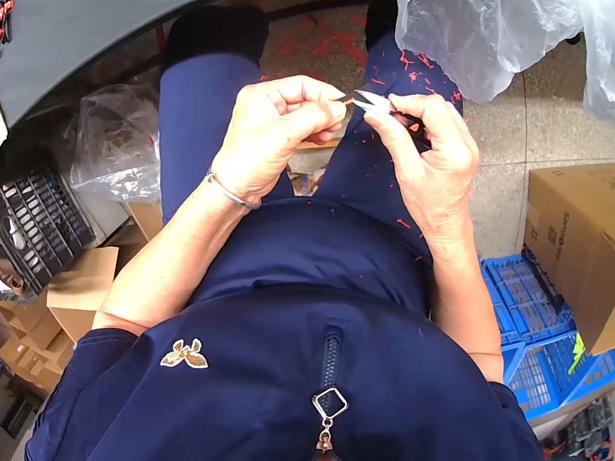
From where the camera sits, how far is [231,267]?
28.4 cm

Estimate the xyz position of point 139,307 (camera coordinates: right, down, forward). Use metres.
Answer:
(-0.164, 0.076, 0.254)

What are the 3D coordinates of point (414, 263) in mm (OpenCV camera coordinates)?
(127, 38, 336)

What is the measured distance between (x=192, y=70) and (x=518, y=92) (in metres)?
1.043

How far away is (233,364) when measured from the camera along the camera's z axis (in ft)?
0.524

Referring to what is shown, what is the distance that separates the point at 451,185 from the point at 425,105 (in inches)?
2.46

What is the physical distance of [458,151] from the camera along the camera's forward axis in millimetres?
191

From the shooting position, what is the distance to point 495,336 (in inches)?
11.53

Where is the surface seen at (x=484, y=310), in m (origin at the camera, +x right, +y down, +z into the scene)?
(0.195, 0.085, 0.277)

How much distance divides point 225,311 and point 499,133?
1093mm

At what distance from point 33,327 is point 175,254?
1828 mm

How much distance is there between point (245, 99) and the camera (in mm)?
212

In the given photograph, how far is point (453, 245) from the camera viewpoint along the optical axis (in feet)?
0.797

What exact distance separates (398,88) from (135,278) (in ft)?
1.128

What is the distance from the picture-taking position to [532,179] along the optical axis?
90.4 centimetres

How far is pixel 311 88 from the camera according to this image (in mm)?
218

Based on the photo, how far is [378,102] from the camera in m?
0.218
